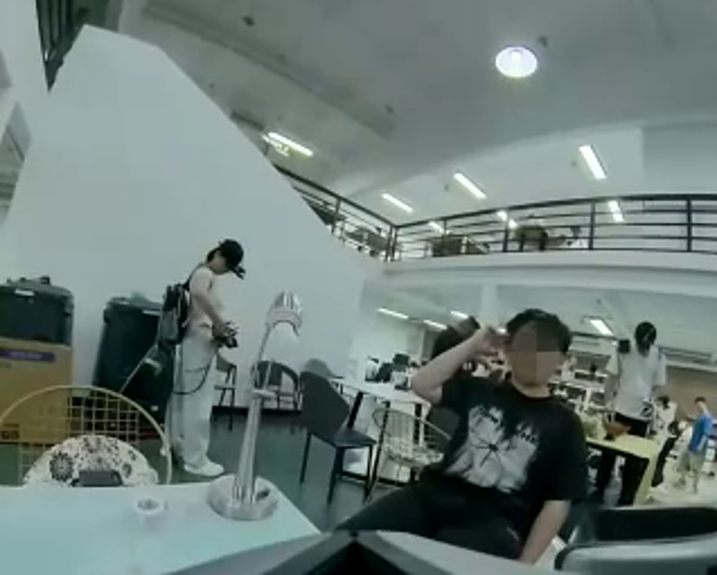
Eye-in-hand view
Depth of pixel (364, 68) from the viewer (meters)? Somewhere near 5.385 meters.
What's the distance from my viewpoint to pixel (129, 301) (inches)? The depth is 89.2 inches.
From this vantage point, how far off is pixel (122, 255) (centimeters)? It's 265.8 centimeters away.
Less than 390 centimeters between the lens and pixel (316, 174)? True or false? False.
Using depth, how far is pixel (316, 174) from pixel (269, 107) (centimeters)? Around 183.0 centimeters.
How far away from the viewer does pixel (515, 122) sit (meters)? Roughly 4.884 meters from the viewpoint.
